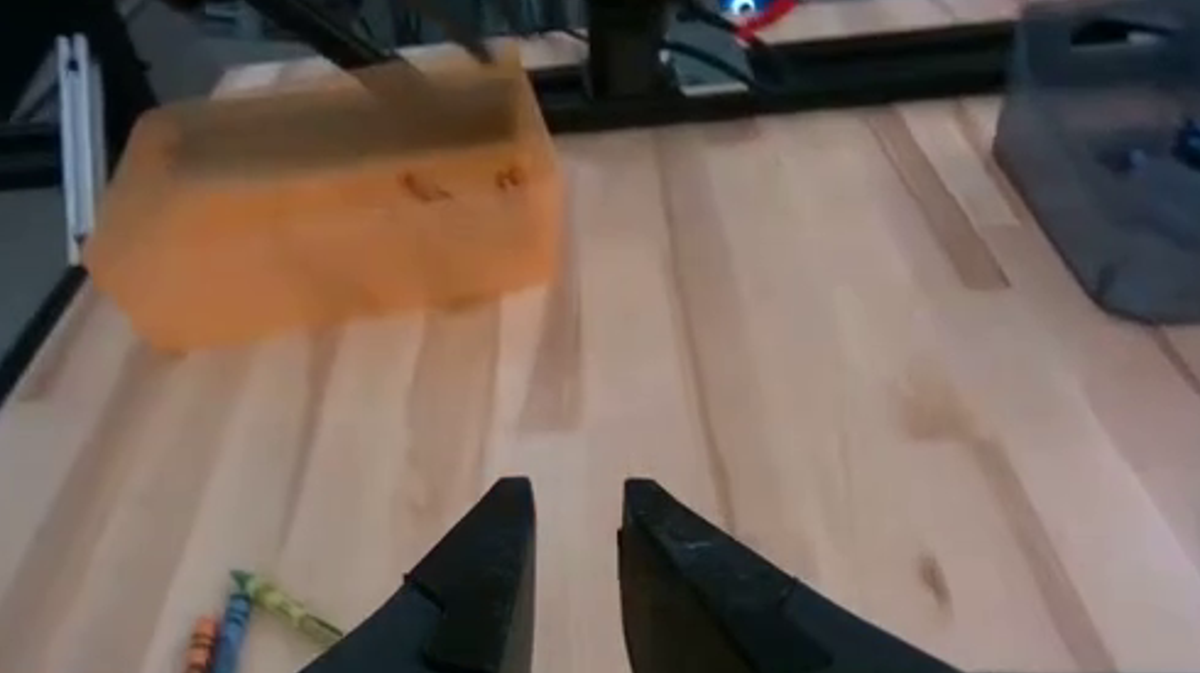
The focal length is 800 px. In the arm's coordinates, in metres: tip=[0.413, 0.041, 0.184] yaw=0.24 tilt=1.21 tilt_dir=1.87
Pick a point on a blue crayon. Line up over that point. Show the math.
Blue crayon: pixel (238, 603)
Spot straight below the gripper: below the picture
Error right in the picture ≈ -0.148 m
Error up in the picture ≈ 0.113 m
Picture right, in the arm's axes = (cos(yaw), sin(yaw)) = (cos(0.24), sin(0.24)) = (0.971, 0.238)
Picture up, in the arm's axes = (-sin(yaw), cos(yaw)) = (-0.238, 0.971)
Move = error right * picture right + error up * picture up = -0.148 * (0.971, 0.238) + 0.113 * (-0.238, 0.971) = (-0.171, 0.074) m
Target = tip + move = (0.413, 0.041) + (-0.171, 0.074) = (0.242, 0.115) m
Distance to move = sqrt((-0.171)^2 + 0.074^2) = 0.186 m
Lined up to begin with (within 0.02 m)? 0.186 >= 0.02, so no
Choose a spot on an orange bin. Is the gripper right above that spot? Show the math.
Orange bin: pixel (331, 248)
Spot straight below the gripper: below the picture
Error right in the picture ≈ -0.124 m
Error up in the picture ≈ 0.286 m
Picture right, in the arm's axes = (cos(yaw), sin(yaw)) = (cos(0.24), sin(0.24)) = (0.971, 0.238)
Picture up, in the arm's axes = (-sin(yaw), cos(yaw)) = (-0.238, 0.971)
Move = error right * picture right + error up * picture up = -0.124 * (0.971, 0.238) + 0.286 * (-0.238, 0.971) = (-0.188, 0.248) m
Target = tip + move = (0.413, 0.041) + (-0.188, 0.248) = (0.225, 0.289) m
Distance to move = sqrt((-0.188)^2 + 0.248^2) = 0.311 m
Lined up (within 0.02 m)? 0.311 >= 0.02, so no
